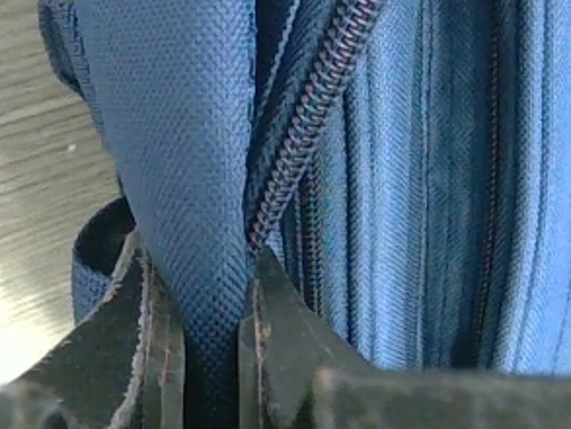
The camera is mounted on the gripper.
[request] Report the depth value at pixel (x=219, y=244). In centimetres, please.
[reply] 10.9 cm.
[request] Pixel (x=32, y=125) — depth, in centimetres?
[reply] It's about 20.9 cm away.
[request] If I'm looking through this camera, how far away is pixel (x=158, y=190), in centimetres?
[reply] I'd estimate 10.9 cm.
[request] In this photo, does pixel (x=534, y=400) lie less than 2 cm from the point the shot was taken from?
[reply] nope
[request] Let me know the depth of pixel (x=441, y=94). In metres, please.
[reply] About 0.155 m from the camera.
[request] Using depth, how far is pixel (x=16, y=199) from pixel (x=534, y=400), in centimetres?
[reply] ~19.7 cm
